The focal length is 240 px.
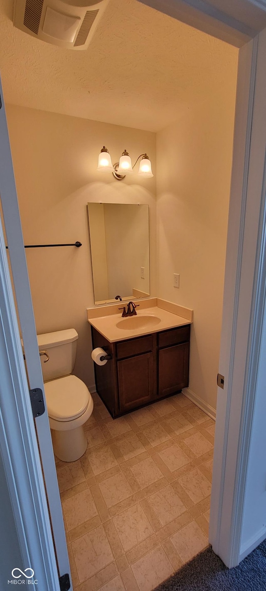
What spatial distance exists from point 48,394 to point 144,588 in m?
1.09

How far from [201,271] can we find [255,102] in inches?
51.0

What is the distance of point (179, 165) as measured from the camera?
2.02 metres

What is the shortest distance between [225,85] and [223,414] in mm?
1889

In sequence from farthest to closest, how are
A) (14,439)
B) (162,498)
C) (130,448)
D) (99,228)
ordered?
(99,228) > (130,448) > (162,498) > (14,439)

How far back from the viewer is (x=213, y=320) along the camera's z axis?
191 centimetres

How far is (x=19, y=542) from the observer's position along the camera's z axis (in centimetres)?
59

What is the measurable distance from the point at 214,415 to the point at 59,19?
8.57 feet

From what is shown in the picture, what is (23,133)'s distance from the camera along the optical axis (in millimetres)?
1747

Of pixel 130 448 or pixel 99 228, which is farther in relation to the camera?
pixel 99 228

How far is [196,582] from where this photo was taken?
3.52ft

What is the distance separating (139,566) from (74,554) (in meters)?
0.32

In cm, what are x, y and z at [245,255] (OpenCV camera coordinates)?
(39, -14, 83)

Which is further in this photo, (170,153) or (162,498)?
(170,153)

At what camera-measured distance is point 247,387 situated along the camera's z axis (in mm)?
906

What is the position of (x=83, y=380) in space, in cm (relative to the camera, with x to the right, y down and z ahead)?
(-48, 84, 237)

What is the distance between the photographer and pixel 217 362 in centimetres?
195

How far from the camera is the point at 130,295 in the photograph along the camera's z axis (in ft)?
8.01

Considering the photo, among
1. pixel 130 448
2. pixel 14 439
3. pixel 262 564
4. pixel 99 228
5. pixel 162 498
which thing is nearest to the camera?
pixel 14 439

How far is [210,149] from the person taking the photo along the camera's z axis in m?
1.72

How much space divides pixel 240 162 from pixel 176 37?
0.85 meters

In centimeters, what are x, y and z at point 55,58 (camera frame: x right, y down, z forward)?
(-40, -122, 124)

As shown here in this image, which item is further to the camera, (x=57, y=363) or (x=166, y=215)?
(x=166, y=215)
